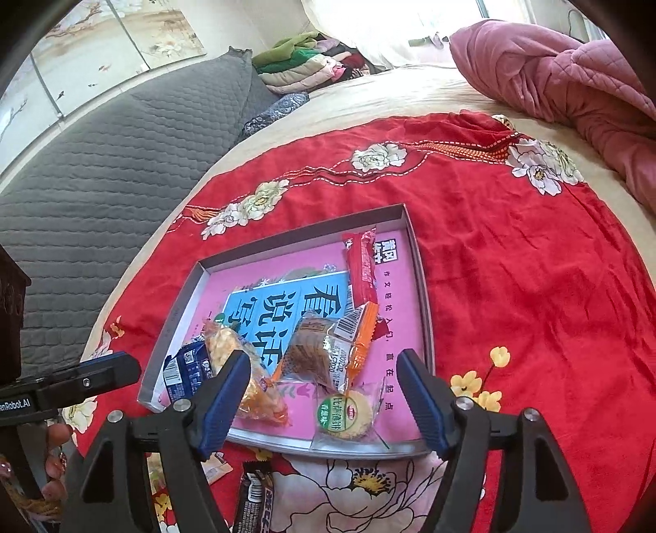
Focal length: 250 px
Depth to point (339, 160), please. approximately 40.5 cm
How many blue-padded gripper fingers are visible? Two
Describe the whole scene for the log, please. Several wrapped snacks sit in a shallow grey-sided box with a pink base, on a red floral cloth spread over a bed. Black gripper jaws with blue pads come in from the bottom, and a few more wrapped items lie on the cloth outside the box. Folded clothes, a pink quilted cover and a grey quilted headboard are in the background.
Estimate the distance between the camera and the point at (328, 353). approximately 15.6 cm
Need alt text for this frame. A gripper reaches toward packaged snacks in a shallow box on a red floral cloth.
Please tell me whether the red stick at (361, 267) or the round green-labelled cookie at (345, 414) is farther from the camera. the red stick
